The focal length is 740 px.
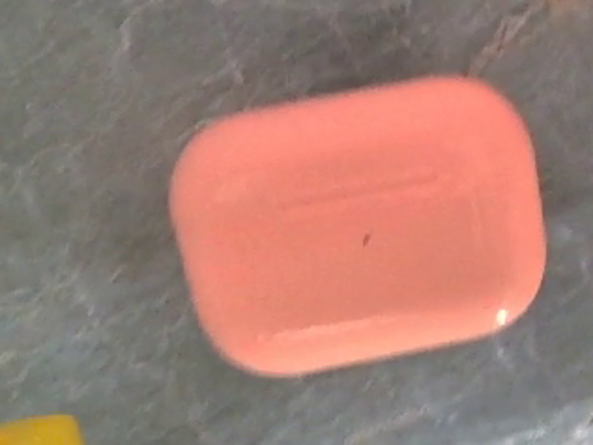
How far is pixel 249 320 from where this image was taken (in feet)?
0.40

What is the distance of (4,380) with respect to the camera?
0.14 meters

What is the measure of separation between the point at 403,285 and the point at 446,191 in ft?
0.06

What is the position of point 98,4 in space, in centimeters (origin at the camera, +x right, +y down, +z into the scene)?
(-3.4, -3.8, 13.0)

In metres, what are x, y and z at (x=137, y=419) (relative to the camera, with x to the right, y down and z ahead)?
(-0.029, 0.037, 0.146)

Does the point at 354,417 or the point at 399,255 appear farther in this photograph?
the point at 354,417

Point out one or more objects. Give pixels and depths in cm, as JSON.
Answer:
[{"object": "closed coral-red charging case", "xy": [360, 223], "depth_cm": 11.7}]

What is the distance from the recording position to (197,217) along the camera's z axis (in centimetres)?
12.0

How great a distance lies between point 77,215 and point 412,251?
61mm

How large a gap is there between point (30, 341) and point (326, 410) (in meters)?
0.06

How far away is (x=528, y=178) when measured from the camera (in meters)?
0.12

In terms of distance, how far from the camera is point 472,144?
11.3cm

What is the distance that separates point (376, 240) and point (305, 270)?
1.2 centimetres

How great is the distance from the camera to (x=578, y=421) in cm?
14.1

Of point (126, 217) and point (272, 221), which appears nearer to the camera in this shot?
point (272, 221)

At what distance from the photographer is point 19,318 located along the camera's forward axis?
0.14 metres

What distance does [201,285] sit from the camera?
12.3 centimetres
